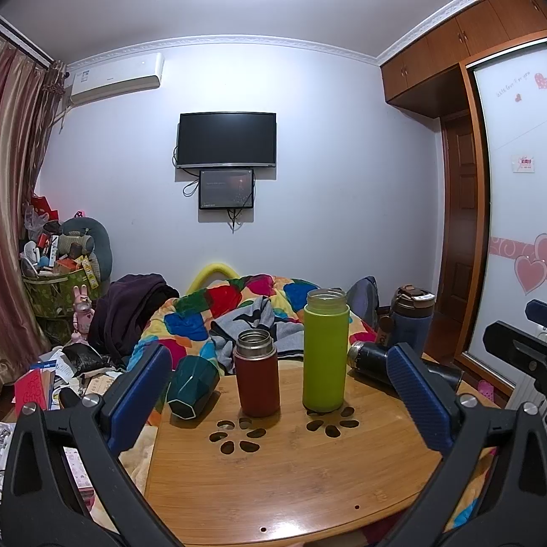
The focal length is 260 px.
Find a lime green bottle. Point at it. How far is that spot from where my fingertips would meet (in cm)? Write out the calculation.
Where the fingertips would meet: pixel (279, 339), depth ≈ 13.1 cm
Lime green bottle: pixel (325, 351), depth ≈ 32.8 cm
Forward = object depth − fingertip depth = 32.8 − 13.1 = 19.7 cm
Right of the fingertips ≈ 6.0 cm
Down from the fingertips ≈ 7.1 cm
Distance = √(forward² + right² + down²) = √(19.7² + 6.0² + 7.1²) = 21.8 cm
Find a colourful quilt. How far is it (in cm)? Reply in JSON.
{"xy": [226, 299], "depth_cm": 98.8}
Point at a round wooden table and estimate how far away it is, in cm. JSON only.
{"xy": [288, 476], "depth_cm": 23.4}
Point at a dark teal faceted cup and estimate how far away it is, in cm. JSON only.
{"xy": [192, 389], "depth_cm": 33.1}
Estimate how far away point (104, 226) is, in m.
1.699
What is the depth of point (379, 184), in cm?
211.2
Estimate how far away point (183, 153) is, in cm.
167.9
